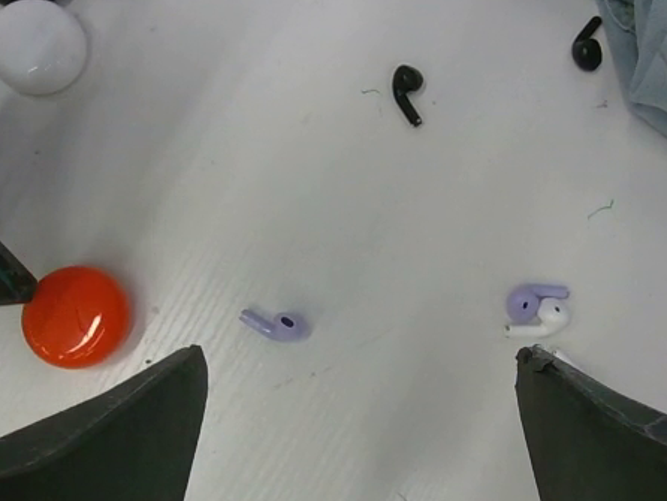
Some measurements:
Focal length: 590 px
[request] For this photo, is pixel (652,323) or pixel (139,438) closer to the camera?
Options: pixel (139,438) | pixel (652,323)
[reply] pixel (139,438)
[request] Please tell me the depth of pixel (622,416) as seen from the camera.
Options: 6.1 centimetres | 9.2 centimetres
[reply] 9.2 centimetres
[request] Is pixel (47,486) or pixel (594,477) the nearer one?
Options: pixel (594,477) | pixel (47,486)
[reply] pixel (47,486)
[request] Estimate depth: pixel (136,446).
Options: 18.2 centimetres | 10.3 centimetres | 5.8 centimetres
[reply] 10.3 centimetres
[request] I need to know if pixel (666,331) is closer than 40 centimetres to the camera.
Options: Yes | No
[reply] Yes
[request] Using depth, how far is pixel (652,323) from pixel (136,446)?
Options: 26.3 centimetres | 16.1 centimetres | 43.1 centimetres | 9.8 centimetres
[reply] 26.3 centimetres
[request] Say how far pixel (622,416) is from pixel (594,477). Use cm.
[reply] 1.2 centimetres
